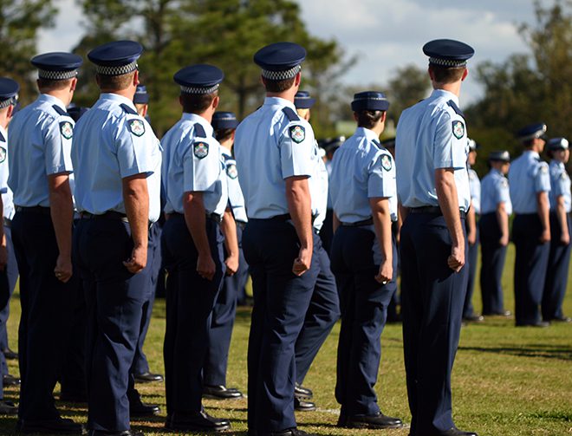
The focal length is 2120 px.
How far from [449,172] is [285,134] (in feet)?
3.28

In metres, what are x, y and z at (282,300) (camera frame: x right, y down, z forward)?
(-0.02, 0.50, 12.79)

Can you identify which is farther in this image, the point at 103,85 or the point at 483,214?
the point at 483,214

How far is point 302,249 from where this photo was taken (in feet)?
41.3

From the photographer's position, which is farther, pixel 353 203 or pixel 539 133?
pixel 539 133

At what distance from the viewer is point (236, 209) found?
18.8m

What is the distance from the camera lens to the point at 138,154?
12.2m

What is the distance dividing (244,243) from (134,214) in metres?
1.11

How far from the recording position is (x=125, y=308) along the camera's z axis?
12.4 m

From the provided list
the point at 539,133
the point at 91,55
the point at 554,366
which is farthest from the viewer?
the point at 539,133

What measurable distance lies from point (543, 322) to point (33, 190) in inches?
597

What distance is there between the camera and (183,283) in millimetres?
14195

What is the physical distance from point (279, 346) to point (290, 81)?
5.41 feet

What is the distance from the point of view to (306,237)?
12.6 metres

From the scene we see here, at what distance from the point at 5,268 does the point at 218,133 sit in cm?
329

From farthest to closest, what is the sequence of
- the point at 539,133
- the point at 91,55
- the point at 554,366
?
the point at 539,133, the point at 554,366, the point at 91,55

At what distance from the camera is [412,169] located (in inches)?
510

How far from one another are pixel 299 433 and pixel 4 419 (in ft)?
8.71

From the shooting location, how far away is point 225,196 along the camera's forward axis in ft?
48.9

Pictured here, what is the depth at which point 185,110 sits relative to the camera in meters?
15.0

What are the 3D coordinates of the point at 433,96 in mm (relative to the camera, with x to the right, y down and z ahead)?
(897, -736, 12891)

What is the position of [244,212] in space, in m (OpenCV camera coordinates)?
(-0.40, -0.05, 20.53)

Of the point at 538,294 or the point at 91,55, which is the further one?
the point at 538,294
